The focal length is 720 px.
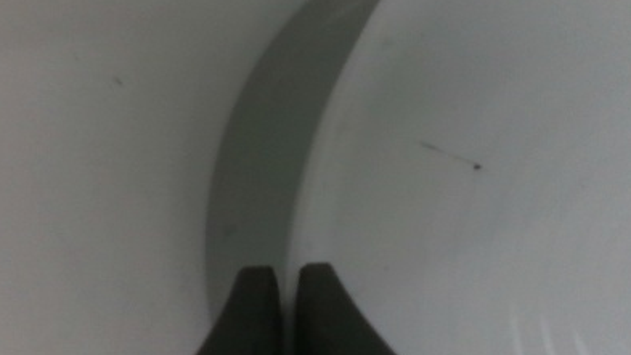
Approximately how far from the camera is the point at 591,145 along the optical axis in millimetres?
140

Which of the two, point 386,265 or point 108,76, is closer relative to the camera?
point 386,265

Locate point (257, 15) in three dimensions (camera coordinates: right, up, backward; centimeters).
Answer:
(-1.5, 4.3, -19.2)

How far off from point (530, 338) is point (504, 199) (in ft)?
0.09

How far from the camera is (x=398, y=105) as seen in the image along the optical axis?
132mm

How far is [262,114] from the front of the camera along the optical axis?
0.19m

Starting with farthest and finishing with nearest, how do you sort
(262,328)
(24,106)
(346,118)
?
(24,106), (346,118), (262,328)

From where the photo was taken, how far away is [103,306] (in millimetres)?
173

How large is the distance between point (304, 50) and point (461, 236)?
0.08 meters

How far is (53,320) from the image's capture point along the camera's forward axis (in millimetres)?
168

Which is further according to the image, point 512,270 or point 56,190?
point 56,190

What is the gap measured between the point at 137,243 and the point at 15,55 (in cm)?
5.5

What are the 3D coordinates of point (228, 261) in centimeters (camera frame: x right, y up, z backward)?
(-2.2, -2.1, -18.2)

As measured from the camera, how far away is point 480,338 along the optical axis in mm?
137

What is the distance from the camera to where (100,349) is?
6.73 inches

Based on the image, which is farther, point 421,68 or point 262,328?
point 421,68

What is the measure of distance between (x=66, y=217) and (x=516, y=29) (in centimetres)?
11.0

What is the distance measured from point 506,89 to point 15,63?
0.376 feet

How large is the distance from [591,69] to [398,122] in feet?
0.13

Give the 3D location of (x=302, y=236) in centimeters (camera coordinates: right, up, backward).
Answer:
(-0.2, -1.1, -13.0)

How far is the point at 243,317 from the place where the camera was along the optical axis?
98 millimetres

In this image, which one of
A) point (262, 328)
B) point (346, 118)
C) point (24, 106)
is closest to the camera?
point (262, 328)

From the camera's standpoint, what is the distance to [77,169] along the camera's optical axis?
0.572ft
